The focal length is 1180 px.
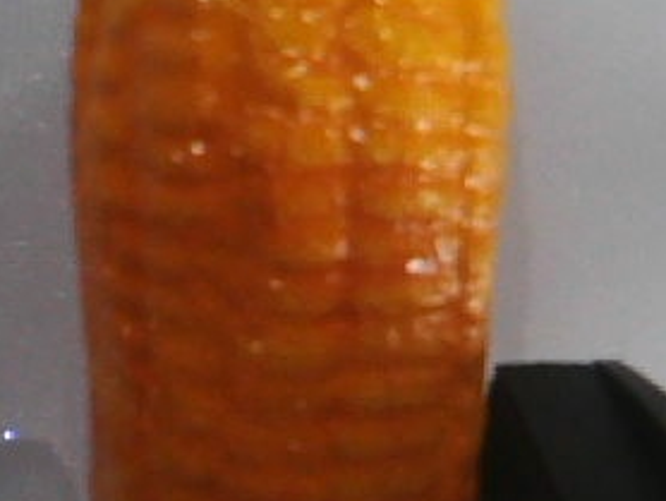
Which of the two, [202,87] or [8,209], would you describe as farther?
[8,209]

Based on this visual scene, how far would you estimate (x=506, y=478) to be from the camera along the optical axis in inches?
4.28

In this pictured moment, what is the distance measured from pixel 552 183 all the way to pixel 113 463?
0.068 m

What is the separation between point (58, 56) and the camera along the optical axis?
14.1 cm

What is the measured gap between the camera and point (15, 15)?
0.459ft

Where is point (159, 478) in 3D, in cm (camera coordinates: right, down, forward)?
(-1.6, 2.0, 10.8)

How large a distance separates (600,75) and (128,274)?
0.232 ft

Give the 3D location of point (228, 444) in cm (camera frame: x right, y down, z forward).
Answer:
(-0.9, 1.7, 10.5)

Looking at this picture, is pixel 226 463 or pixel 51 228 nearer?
pixel 226 463

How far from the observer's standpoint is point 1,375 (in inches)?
5.86

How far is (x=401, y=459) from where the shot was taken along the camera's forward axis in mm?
107

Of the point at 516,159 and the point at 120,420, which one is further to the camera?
the point at 516,159

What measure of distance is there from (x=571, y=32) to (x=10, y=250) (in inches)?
2.92

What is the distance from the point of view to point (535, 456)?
0.338 feet

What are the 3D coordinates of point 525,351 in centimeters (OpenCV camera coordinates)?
(2.4, 1.2, 15.5)

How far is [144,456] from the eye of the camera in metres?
0.108

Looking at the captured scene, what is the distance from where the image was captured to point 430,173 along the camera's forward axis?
10.2cm

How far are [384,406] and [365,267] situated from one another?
0.012 metres

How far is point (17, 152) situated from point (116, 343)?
0.150 feet

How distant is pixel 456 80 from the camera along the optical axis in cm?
10.3
